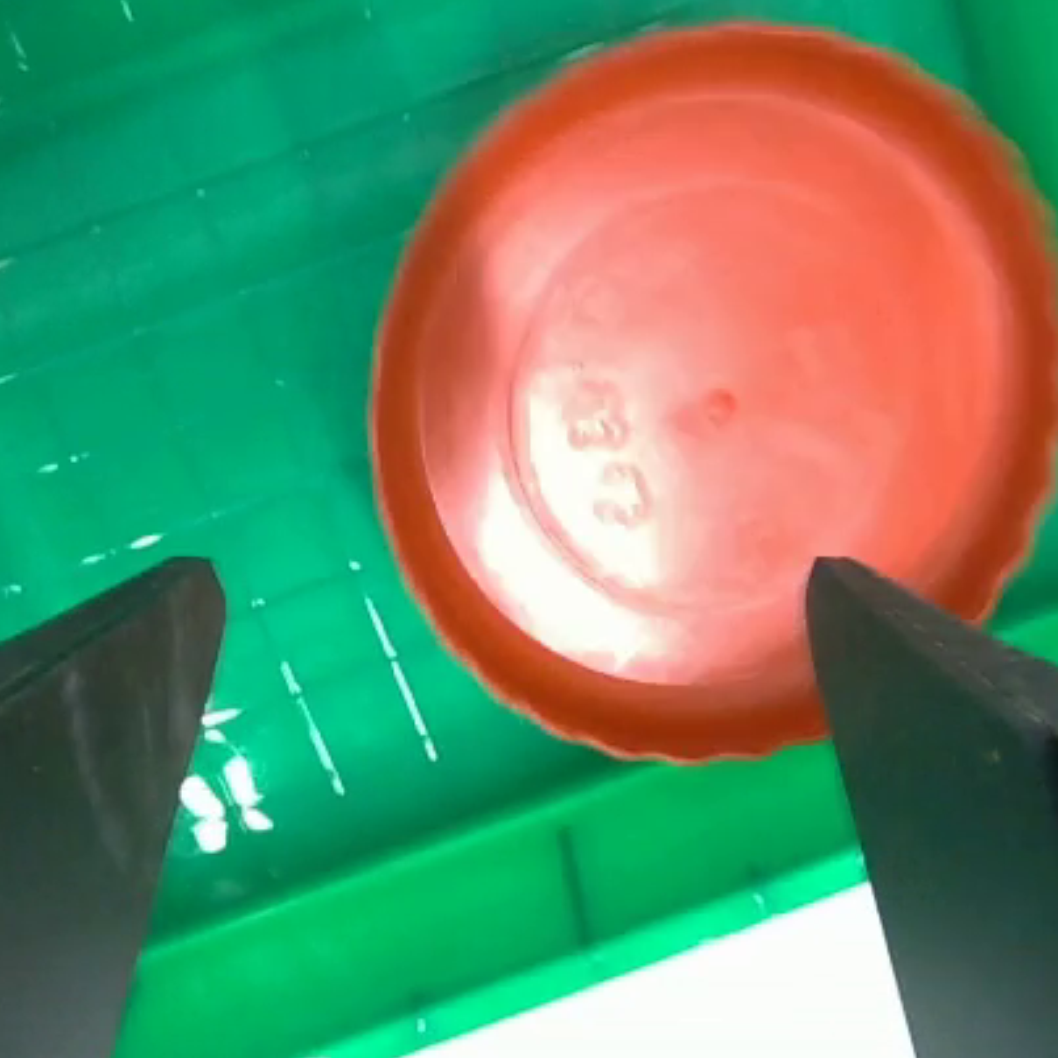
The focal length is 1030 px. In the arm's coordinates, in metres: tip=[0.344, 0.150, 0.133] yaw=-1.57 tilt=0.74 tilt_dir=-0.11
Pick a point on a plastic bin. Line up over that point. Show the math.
Plastic bin: at (64, 187)
Where the gripper would land: (484, 475)
Gap right in the image ≈ -0.098 m
Gap up in the image ≈ 0.068 m
Image right, in the arm's axes = (cos(yaw), sin(yaw)) = (cos(-1.57), sin(-1.57)) = (0.001, -1.000)
Image up, in the arm's axes = (-sin(yaw), cos(yaw)) = (1.000, 0.001)
Move = gap right * image right + gap up * image up = -0.098 * (0.001, -1.000) + 0.068 * (1.000, 0.001) = (0.068, 0.098) m
Target = tip + move = (0.344, 0.150) + (0.068, 0.098) = (0.412, 0.248) m
Distance to move = sqrt(0.068^2 + 0.098^2) = 0.119 m
Lined up already (within 0.02 m)? 0.119 >= 0.02, so no
